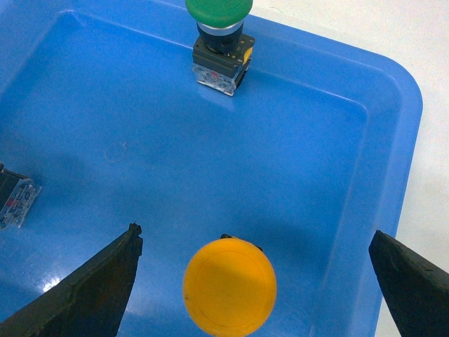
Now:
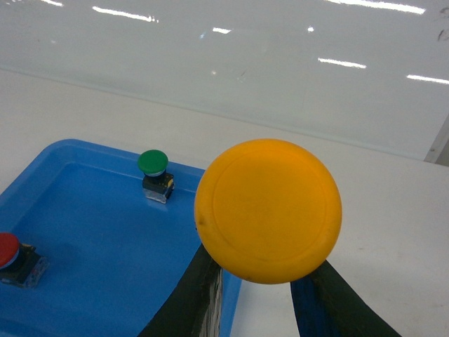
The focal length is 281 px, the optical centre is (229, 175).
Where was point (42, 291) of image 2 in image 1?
[33, 233]
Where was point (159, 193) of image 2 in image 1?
[224, 75]
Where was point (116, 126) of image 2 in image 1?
out of view
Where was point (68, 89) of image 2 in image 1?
out of view
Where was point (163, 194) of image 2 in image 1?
[232, 77]
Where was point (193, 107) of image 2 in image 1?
out of view
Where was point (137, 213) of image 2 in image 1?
[183, 111]
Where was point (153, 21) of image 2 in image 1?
out of view
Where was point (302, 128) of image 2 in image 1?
out of view
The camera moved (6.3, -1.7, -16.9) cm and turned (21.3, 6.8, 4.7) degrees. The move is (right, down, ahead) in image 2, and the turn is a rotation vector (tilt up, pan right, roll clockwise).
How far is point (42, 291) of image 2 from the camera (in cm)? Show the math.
Same point in image 1: (33, 233)
Lens distortion: small
With the camera's turn undone = (33, 233) rotated by (-21.3, -6.8, -4.7) degrees = (-56, 396)
Parallax in y = 396 − 291 = 105 px
Pixels from centre = 396 − 175 = 221 px
Depth = (focal length × move down − pixels from centre × move ahead) ÷ parallax = (281 × (-1.7) − 221 × (-16.9)) ÷ 105 = (-477.7 − (-3734.9)) ÷ 105 = 3257.2 ÷ 105 = 31.0 cm
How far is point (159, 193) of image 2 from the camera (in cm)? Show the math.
Same point in image 1: (224, 75)
Lens distortion: small
With the camera's turn undone = (224, 75) rotated by (-21.3, -6.8, -4.7) degrees = (188, 185)
Parallax in x = 188 − 159 = 29 px
Pixels from centre = 188 − 229 = -41 px
Depth = (focal length × move right − pixels from centre × move ahead) ÷ parallax = (281 × 6.3 − (-41) × (-16.9)) ÷ 29 = (1770.3 − 692.9) ÷ 29 = 1077.4 ÷ 29 = 37.2 cm
